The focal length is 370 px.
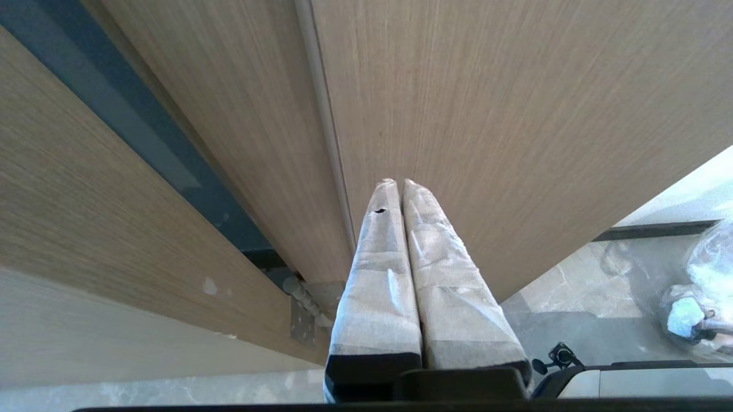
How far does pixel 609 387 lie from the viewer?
42.1 cm

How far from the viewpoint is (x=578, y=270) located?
0.727 metres

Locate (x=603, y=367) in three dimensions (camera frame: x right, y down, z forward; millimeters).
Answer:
(276, 183, 432)

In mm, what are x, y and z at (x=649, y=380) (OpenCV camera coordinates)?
(321, 192, 420)

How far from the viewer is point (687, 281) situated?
2.336 ft

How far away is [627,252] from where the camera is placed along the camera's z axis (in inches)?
29.12

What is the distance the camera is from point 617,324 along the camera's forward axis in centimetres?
68.2

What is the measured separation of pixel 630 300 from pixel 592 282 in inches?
2.79

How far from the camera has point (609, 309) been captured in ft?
2.274

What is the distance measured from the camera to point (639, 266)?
725 millimetres

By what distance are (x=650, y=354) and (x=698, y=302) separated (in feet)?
0.390

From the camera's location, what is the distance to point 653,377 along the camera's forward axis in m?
0.422

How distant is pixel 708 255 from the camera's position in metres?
0.664

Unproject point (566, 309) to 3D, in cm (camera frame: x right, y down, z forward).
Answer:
(37.5, 18.4, 69.6)
